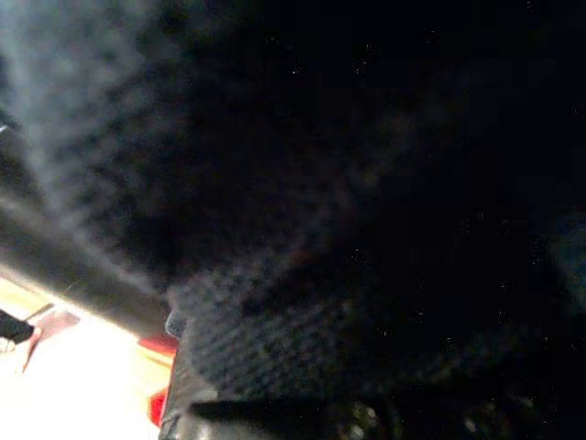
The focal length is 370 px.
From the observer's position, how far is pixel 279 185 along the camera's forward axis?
0.066 m

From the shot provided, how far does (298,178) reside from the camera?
65mm

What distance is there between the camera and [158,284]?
7.1 cm

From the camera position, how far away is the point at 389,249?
0.066 metres

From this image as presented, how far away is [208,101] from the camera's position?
2.24 inches

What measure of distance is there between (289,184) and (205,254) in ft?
0.066

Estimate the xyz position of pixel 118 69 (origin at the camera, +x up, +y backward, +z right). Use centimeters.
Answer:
(2.1, -5.3, -2.5)

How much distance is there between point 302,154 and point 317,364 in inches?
1.54

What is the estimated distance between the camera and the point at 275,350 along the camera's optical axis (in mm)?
70

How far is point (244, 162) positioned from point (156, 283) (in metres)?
0.029

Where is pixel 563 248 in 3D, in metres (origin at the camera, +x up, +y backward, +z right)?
(-0.006, -0.066, 0.048)

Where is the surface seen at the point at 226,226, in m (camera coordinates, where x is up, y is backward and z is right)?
(-0.002, -0.067, -0.012)

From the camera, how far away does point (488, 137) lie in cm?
5.7

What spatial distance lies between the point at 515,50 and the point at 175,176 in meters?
0.054

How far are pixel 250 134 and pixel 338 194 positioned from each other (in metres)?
0.018

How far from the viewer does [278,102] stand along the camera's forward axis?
0.190ft

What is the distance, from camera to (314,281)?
67mm
